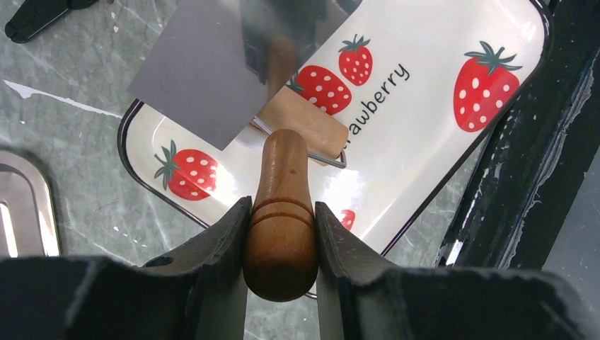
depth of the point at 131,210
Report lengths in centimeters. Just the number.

27.9

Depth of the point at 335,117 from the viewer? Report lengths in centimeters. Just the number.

28.6

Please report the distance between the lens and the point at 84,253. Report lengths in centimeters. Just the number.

28.0

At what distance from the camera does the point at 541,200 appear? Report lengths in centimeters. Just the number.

33.2

